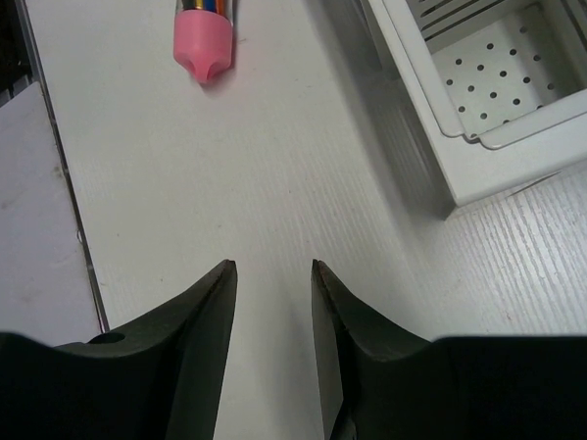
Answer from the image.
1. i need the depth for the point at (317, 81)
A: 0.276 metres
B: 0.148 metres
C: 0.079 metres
A: 0.276 metres
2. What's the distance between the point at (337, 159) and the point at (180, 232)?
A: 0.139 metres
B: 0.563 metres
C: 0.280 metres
A: 0.139 metres
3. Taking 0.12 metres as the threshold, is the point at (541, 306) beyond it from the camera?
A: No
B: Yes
B: Yes
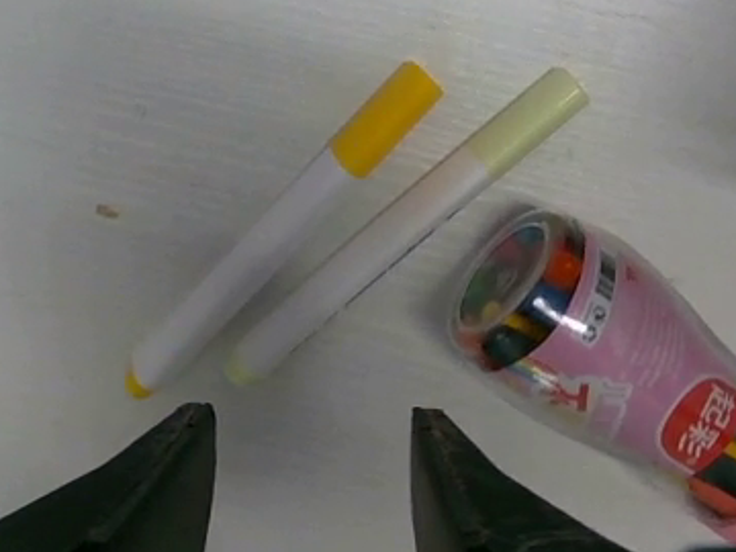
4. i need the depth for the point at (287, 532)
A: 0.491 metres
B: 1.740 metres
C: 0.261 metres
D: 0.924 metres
C: 0.261 metres
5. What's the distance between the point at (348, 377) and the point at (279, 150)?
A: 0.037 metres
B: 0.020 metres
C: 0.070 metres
C: 0.070 metres
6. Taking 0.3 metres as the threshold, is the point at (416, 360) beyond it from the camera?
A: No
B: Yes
A: No
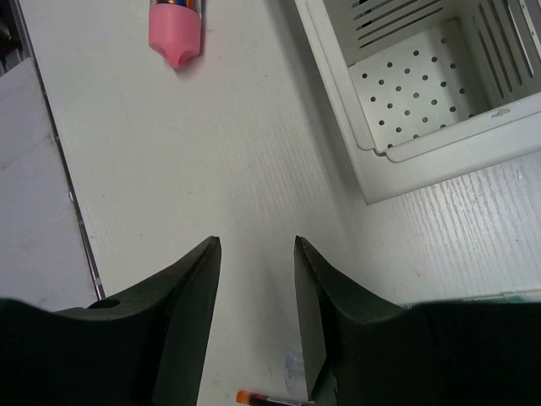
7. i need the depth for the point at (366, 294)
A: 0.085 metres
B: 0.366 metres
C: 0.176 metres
A: 0.085 metres
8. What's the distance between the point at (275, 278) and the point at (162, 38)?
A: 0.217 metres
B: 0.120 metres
A: 0.217 metres
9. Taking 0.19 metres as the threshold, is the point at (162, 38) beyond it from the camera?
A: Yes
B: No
A: Yes
